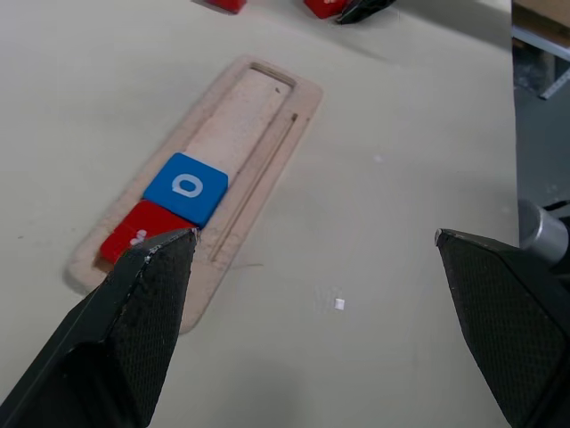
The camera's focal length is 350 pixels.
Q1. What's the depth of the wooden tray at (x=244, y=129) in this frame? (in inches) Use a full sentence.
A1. The wooden tray at (x=244, y=129) has a depth from the camera of 7.6 inches.

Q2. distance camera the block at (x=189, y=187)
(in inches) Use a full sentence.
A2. From the viewpoint of this photo, the block at (x=189, y=187) is 6.5 inches away.

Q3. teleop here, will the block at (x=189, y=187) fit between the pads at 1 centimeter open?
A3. no

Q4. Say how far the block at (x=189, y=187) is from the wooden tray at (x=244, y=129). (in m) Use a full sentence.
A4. The vector from the block at (x=189, y=187) to the wooden tray at (x=244, y=129) has a length of 0.049 meters.

